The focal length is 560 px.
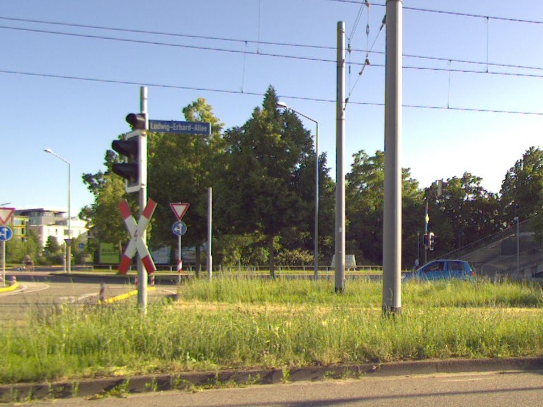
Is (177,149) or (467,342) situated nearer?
(467,342)

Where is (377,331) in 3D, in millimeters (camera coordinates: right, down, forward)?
(1357, 1569, 6976)

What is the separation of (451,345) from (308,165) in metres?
30.1

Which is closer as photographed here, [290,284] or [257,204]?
[290,284]

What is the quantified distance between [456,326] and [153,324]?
3.81m

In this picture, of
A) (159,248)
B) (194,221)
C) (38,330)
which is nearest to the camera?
(38,330)

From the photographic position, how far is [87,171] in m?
64.4

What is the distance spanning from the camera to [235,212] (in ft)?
121

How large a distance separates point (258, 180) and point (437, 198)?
135 feet

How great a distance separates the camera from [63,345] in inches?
254

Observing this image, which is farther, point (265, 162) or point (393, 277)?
point (265, 162)

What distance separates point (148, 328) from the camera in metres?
6.75

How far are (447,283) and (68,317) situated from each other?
13027mm

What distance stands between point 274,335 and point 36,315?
3638mm

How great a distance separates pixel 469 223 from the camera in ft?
246

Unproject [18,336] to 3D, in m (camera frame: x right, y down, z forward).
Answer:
(-2.77, 1.44, 6.69)

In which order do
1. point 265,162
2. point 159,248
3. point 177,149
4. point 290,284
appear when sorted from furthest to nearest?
point 159,248 > point 177,149 > point 265,162 > point 290,284

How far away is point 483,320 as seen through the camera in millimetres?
7785

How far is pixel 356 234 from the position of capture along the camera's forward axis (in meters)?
73.8

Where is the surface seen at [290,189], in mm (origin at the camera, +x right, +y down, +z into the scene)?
(1261, -851, 35688)

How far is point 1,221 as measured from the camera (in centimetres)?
2581

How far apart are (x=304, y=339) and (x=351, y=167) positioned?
69165 millimetres

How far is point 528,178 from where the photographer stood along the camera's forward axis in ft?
229
